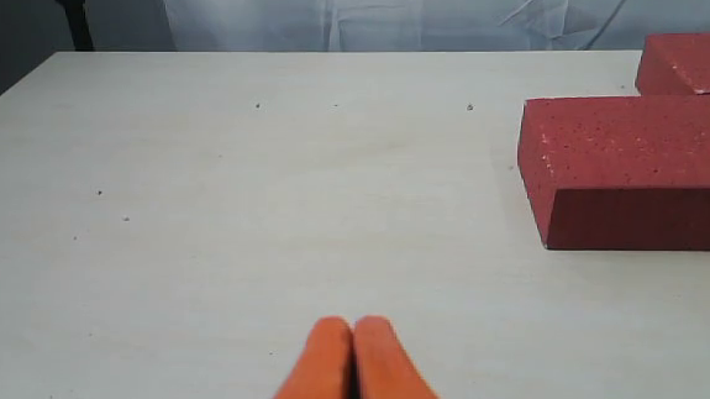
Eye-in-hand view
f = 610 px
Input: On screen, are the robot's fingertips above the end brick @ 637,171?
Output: No.
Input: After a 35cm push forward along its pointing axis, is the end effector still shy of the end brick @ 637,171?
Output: No
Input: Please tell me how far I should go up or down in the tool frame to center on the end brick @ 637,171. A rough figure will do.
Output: Shift 4cm down.
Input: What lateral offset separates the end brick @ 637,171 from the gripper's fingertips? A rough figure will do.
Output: Looks like 18cm to the right.
